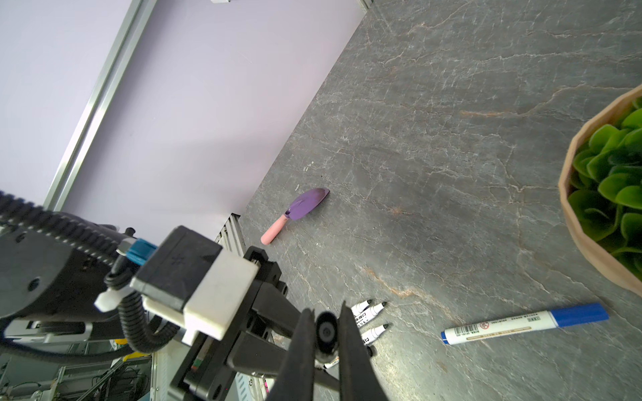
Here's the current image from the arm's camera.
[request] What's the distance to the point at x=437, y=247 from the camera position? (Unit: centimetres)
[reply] 30.2 cm.
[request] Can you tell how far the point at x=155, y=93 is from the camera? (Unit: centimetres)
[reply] 50.3 cm.
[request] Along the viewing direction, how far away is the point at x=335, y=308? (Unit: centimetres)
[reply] 37.6 cm.
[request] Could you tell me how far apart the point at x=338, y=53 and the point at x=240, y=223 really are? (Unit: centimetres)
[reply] 54.9 cm.
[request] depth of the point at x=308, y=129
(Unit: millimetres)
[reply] 604 mm.
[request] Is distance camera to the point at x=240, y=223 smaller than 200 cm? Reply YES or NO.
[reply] YES.
